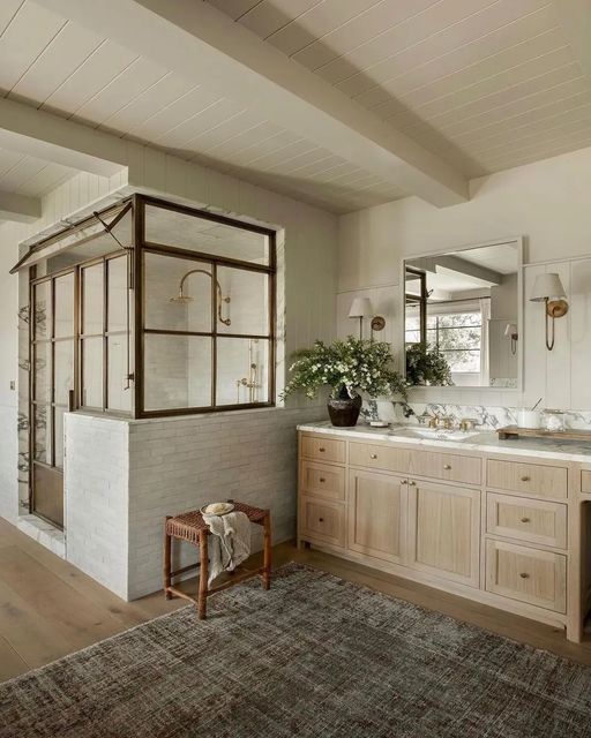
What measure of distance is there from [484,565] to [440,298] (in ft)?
5.69

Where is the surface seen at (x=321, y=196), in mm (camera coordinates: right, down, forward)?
(192, -1276, 3738)

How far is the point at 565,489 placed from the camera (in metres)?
2.50

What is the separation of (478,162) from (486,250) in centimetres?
55

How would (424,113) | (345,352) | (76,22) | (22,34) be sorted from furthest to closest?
(345,352), (424,113), (22,34), (76,22)

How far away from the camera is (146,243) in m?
3.02

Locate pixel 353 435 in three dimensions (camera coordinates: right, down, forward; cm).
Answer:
(38, 43, 331)

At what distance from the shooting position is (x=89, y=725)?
1868 millimetres

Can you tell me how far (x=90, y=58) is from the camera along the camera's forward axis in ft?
6.79

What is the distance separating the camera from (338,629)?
99.7 inches

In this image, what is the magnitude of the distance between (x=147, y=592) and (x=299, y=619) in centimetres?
94

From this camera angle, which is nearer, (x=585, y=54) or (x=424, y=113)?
(x=585, y=54)

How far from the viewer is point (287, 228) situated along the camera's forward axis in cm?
377

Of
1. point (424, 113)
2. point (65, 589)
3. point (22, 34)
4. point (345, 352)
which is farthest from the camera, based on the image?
point (345, 352)

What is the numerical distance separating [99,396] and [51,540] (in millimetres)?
1108

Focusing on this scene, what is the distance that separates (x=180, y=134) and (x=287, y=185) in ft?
3.15

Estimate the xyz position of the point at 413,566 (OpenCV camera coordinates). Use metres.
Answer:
(0.71, 1.19, 3.04)

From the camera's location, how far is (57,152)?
2.64 m

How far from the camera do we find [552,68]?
2156 mm

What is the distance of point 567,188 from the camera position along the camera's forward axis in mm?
3014

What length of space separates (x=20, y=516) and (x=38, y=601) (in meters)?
1.46

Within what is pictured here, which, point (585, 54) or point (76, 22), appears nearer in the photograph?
point (76, 22)
